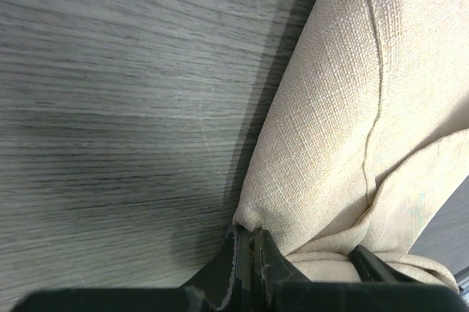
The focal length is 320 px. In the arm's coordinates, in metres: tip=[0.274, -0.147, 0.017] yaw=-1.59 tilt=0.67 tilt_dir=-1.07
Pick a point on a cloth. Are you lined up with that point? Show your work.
Cloth: pixel (393, 100)
Going straight down, the gripper lands at: (242, 224)
Gap right in the image ≈ 0.098 m
Gap up in the image ≈ 0.047 m
Image right, in the arm's axes = (cos(yaw), sin(yaw)) = (cos(-1.59), sin(-1.59)) = (-0.019, -1.000)
Image up, in the arm's axes = (-sin(yaw), cos(yaw)) = (1.000, -0.019)
Move = gap right · image right + gap up · image up = 0.098 · (-0.019, -1.000) + 0.047 · (1.000, -0.019) = (0.045, -0.099) m
New position = tip + move = (0.274, -0.147) + (0.045, -0.099) = (0.319, -0.246) m
Distance to move = √(0.045² + (-0.099)²) = 0.109 m
Lined up (within 0.02 m)? 0.109 ≥ 0.02, so no
